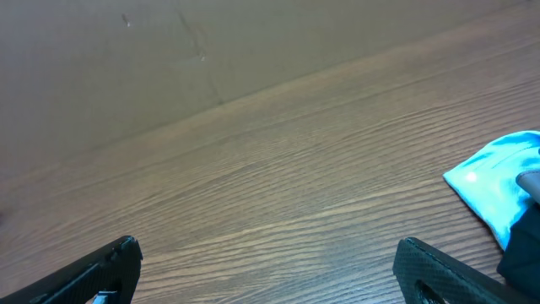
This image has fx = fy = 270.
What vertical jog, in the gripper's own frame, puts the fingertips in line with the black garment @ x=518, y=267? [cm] The gripper's vertical error to the black garment @ x=518, y=267, expressed in its own frame, is 8.1 centimeters down.
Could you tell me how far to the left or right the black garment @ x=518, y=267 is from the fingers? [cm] Roughly 17.4 centimeters to the right for the black garment @ x=518, y=267.
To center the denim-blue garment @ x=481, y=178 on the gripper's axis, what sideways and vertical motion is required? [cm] In the gripper's own frame, pointing the fingers straight at the denim-blue garment @ x=481, y=178 calls for a shift of 20.5 centimeters to the right and 6.1 centimeters down.
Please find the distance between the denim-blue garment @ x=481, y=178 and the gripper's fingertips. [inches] Distance is 10.4 inches.
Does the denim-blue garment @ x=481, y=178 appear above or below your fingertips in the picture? The denim-blue garment @ x=481, y=178 appears above the fingertips in the picture.
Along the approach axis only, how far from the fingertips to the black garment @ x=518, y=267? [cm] That'd be 6.8 centimeters.
